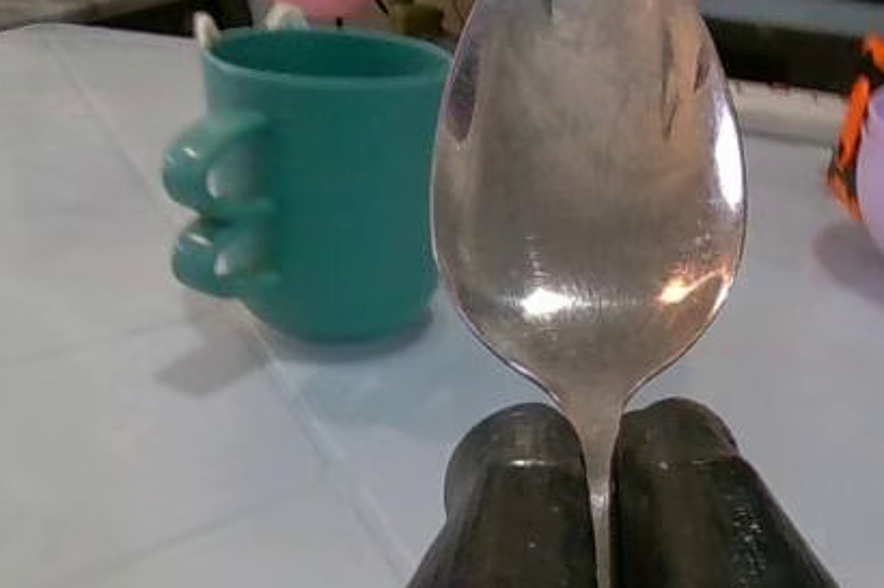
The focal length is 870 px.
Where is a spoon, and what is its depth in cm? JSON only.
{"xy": [589, 158], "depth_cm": 11.5}
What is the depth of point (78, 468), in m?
0.23
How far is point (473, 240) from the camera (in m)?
0.12
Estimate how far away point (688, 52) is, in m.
0.12
